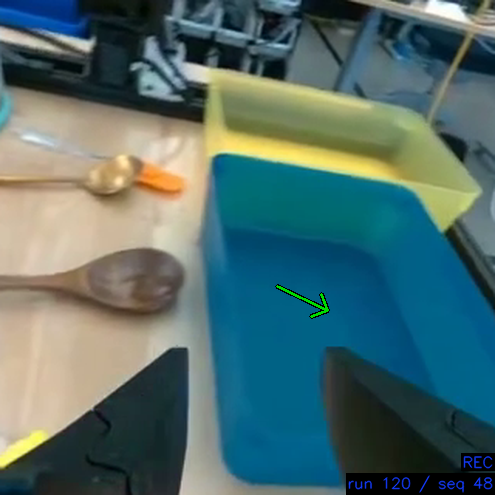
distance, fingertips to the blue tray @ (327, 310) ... 30.1 centimeters
